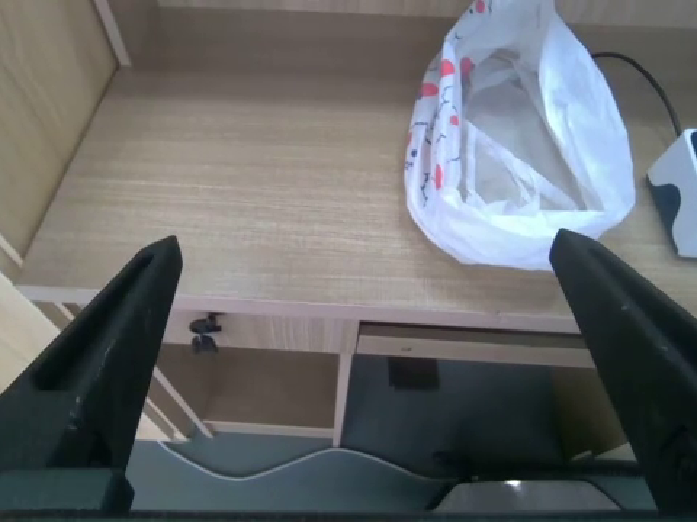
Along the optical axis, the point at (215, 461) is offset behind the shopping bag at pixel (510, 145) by 46.2 cm.
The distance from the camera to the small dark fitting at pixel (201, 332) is 46.2 cm.
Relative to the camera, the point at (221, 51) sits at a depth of 61.5 cm.
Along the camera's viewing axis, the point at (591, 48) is 68.0 cm out.
